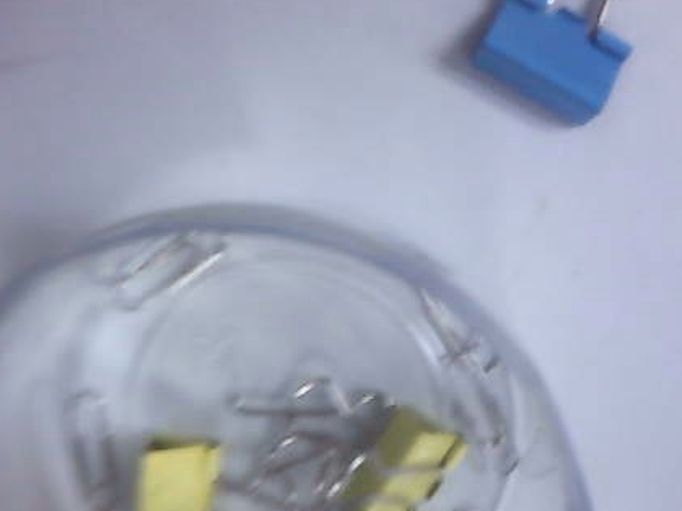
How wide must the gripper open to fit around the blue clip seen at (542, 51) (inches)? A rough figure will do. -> 1 inch
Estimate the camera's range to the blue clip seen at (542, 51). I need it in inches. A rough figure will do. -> 5 inches
